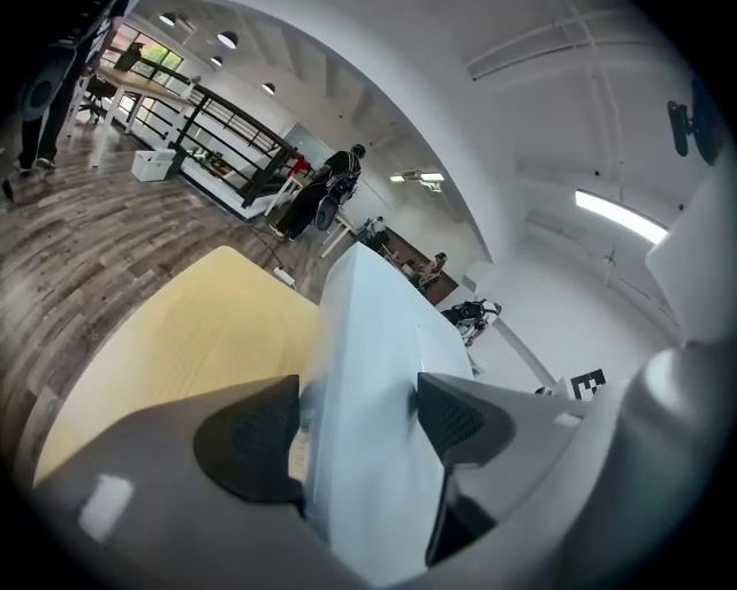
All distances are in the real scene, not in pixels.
- distance from the spot at pixel (508, 324) to the spot at pixel (435, 175)? No need to be exact.
- ~3.6 m
- distance from the spot at pixel (290, 247) to the spot at pixel (320, 264)? No need to be exact.
- ~0.5 m
- distance from the spot at pixel (350, 174) to the spot at pixel (494, 331)? No need to be exact.
- ~3.4 m
- Tell me if the spot at pixel (290, 247) is beyond 4.7 m from the camera.
- No
- How much greater is the camera distance to the spot at pixel (435, 175) than to the spot at pixel (494, 331)? No need to be exact.
- 0.9 m, approximately.
